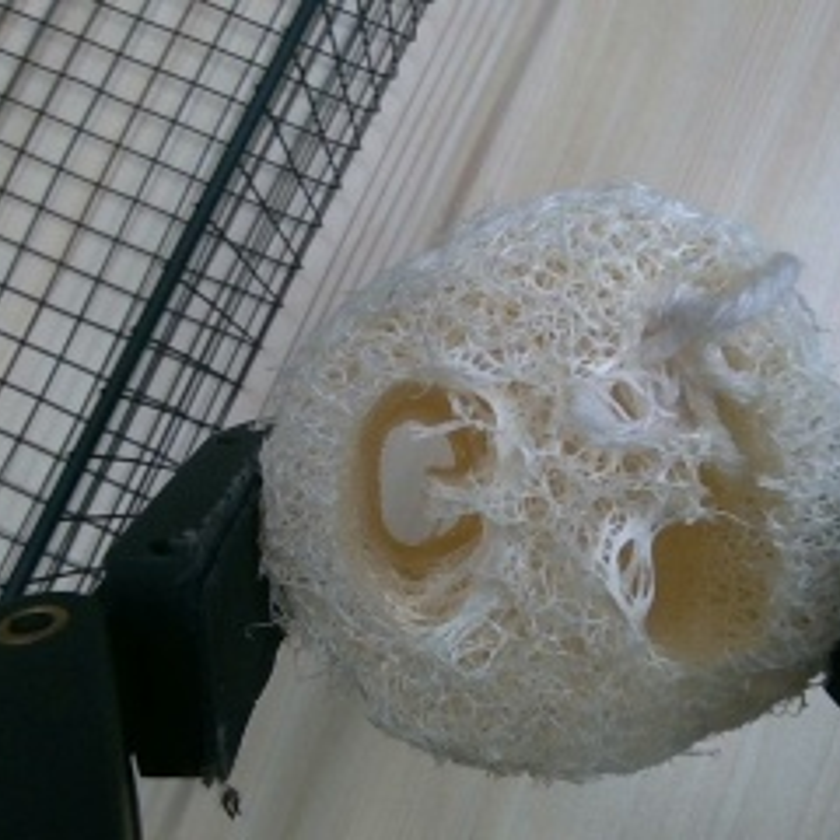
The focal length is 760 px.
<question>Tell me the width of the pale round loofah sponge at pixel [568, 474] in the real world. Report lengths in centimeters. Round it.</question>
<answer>6 cm</answer>
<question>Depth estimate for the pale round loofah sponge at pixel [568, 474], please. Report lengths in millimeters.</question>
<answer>75 mm</answer>
